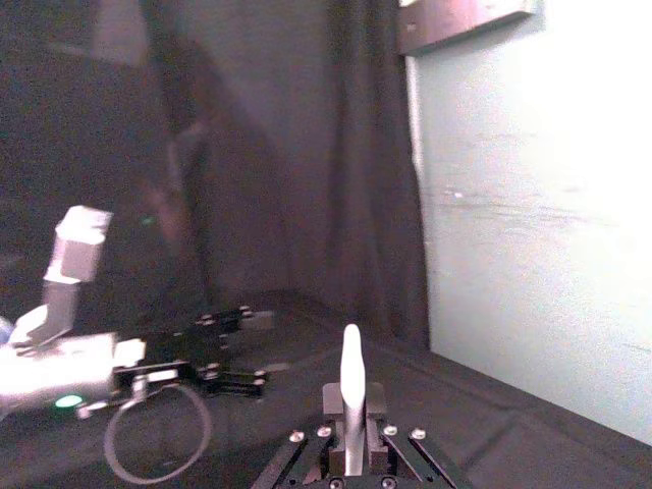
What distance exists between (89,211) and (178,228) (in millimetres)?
509

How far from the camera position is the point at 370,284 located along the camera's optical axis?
94.2cm

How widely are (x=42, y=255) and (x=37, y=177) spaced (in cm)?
13.6

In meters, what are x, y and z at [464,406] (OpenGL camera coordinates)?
(0.153, -0.179, -0.440)

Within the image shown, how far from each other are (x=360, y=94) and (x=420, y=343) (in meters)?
0.578

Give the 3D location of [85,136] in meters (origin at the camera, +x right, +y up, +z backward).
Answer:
(-0.415, 0.189, -0.687)

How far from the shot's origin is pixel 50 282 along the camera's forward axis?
0.951 feet

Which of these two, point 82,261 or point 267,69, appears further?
point 267,69

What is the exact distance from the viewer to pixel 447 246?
2.896 ft

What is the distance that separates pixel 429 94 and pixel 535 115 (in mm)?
236

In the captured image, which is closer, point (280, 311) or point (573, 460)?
point (573, 460)

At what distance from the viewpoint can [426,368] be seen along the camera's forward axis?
523 millimetres

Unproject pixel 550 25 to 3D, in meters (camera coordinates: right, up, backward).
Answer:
(0.354, 0.345, -0.625)

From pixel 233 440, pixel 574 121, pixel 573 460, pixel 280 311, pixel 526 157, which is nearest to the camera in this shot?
pixel 573 460

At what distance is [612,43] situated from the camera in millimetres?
566

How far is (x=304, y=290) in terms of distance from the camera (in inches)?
36.62

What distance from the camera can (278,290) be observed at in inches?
35.88

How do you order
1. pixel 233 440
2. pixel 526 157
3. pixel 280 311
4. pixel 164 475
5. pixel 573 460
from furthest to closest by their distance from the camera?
pixel 280 311 > pixel 526 157 > pixel 233 440 > pixel 164 475 > pixel 573 460

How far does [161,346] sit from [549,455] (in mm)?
372

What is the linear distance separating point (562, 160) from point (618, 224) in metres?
0.131

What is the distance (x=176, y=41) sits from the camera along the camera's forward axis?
0.713 meters

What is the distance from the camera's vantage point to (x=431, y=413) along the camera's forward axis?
0.439 meters

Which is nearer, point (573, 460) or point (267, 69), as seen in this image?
point (573, 460)
